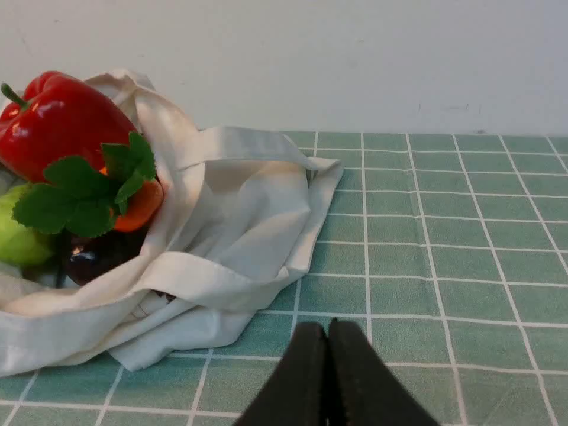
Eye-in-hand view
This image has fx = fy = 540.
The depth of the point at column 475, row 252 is 45.1 cm.
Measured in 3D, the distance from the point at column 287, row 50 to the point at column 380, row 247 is 24.7 cm.
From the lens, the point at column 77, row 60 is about 58.1 cm away.
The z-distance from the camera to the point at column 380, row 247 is 45.3 cm.
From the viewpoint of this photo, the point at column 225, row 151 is 39.0 cm away.
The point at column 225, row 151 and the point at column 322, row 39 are 23.6 cm apart.
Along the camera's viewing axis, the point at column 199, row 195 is 37.4 cm out.
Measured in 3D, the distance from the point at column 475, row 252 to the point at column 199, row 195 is 23.8 cm.
